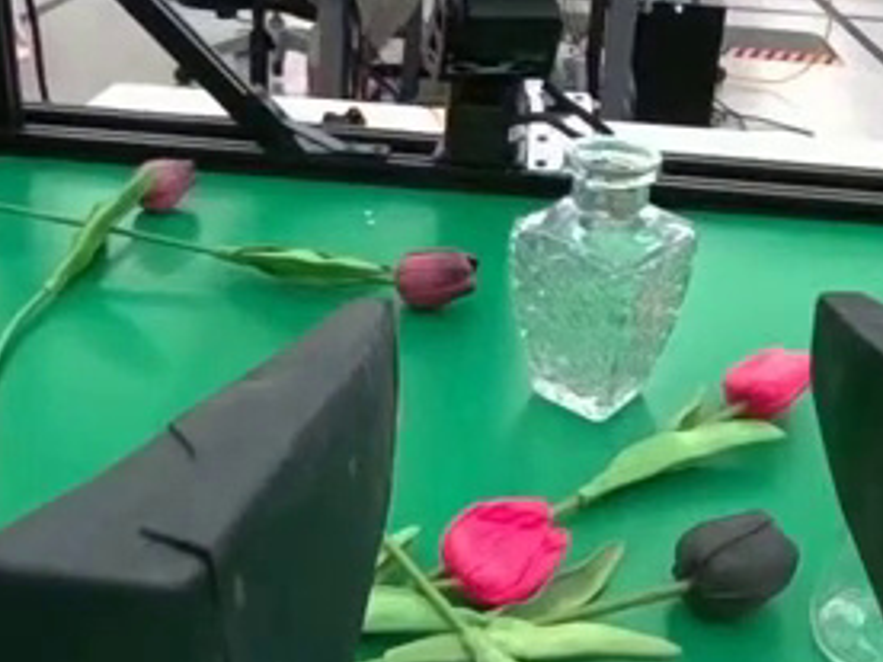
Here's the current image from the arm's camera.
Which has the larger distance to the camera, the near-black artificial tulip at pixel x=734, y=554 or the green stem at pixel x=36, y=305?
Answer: green stem
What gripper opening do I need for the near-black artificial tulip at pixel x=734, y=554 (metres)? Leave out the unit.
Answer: 0.041
